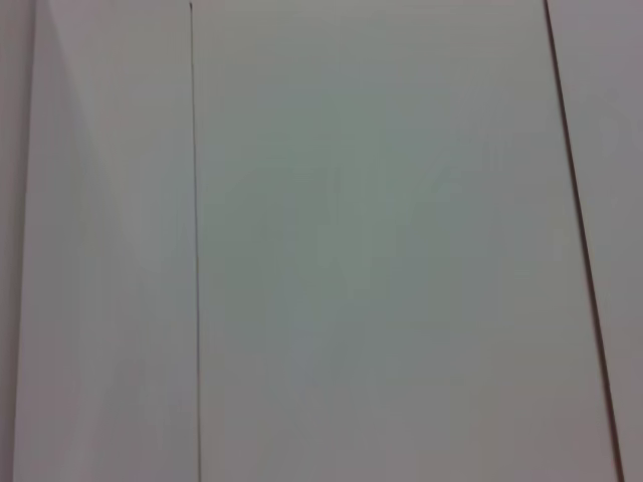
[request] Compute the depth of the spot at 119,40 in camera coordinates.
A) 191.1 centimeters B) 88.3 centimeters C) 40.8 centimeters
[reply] B
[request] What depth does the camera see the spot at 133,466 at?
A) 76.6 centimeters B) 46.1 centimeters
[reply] A
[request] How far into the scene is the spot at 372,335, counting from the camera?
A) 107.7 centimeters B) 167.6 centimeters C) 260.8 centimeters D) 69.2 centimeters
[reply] D
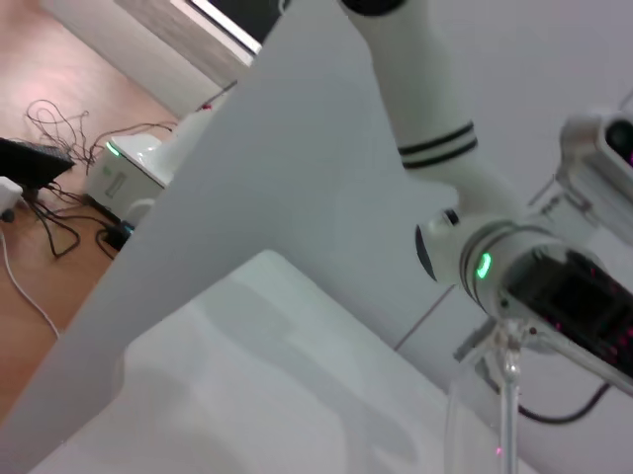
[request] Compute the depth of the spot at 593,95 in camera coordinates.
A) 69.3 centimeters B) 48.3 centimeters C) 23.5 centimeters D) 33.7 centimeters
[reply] A
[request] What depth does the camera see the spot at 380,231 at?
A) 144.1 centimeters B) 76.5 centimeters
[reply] B
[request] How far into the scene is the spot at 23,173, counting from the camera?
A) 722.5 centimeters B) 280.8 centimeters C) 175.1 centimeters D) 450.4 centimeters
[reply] C
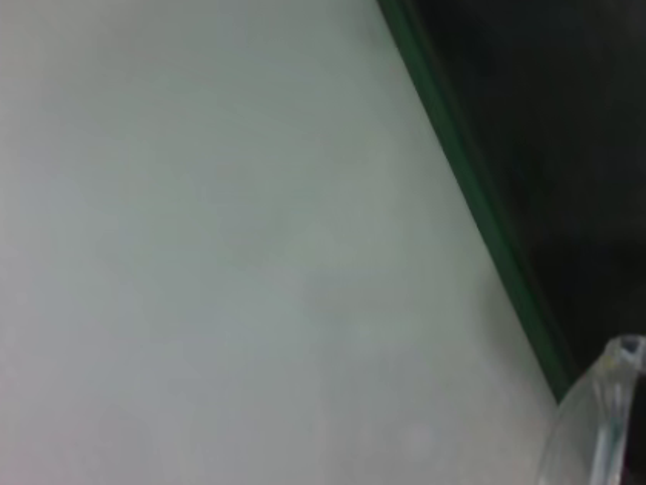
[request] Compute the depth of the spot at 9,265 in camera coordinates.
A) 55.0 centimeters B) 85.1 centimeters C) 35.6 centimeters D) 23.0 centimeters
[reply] D
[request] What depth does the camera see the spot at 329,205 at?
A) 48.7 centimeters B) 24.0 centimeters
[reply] B
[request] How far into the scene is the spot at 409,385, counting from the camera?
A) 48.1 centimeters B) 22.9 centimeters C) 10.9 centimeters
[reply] B
